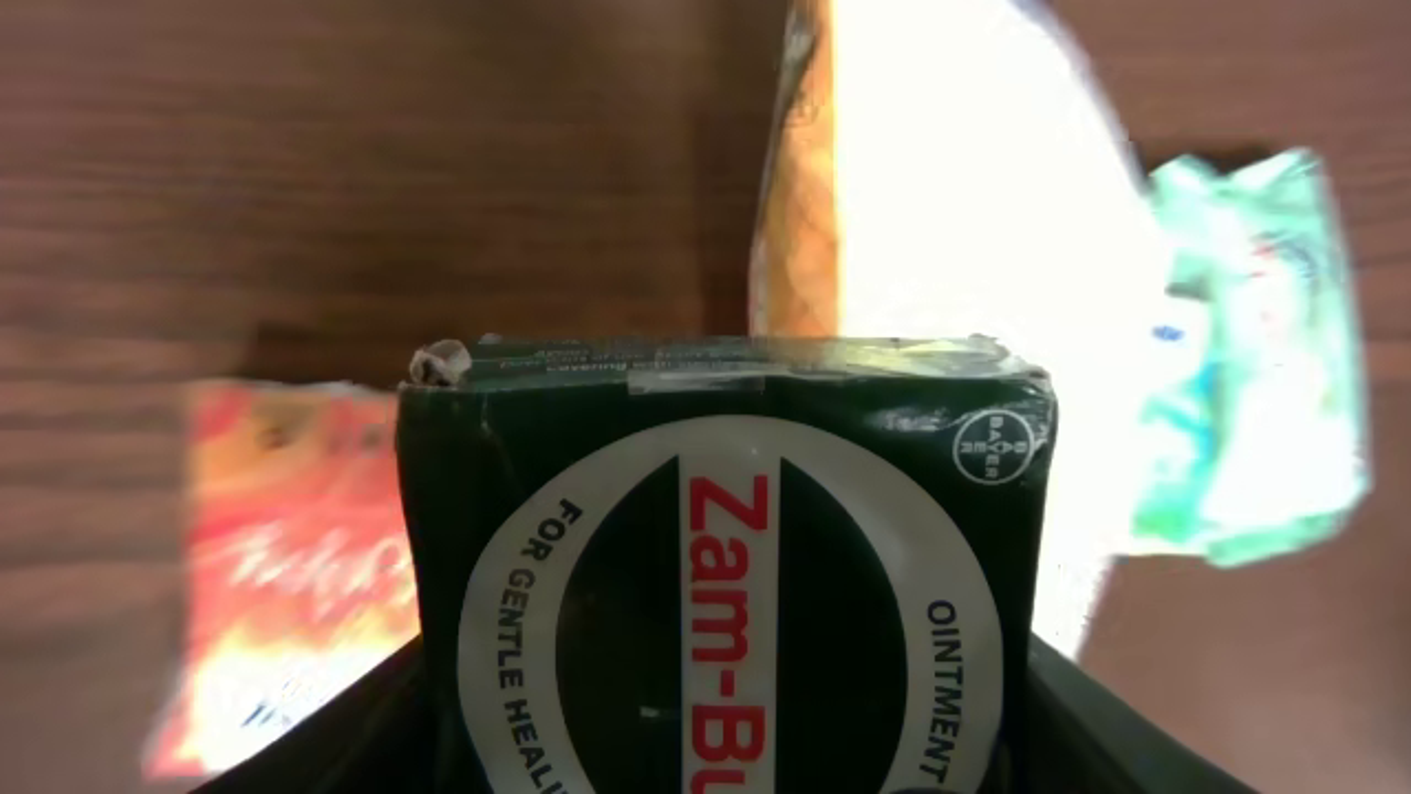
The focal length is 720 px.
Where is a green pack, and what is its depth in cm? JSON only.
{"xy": [1246, 351], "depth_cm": 20.0}
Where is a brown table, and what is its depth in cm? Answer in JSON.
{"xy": [331, 179], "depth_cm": 16.4}
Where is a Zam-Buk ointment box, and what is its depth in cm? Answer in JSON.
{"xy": [728, 550], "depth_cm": 6.7}
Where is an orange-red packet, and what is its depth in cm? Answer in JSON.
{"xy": [278, 561], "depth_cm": 12.8}
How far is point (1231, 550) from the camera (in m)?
0.208
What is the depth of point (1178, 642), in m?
0.235
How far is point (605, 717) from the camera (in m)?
0.070
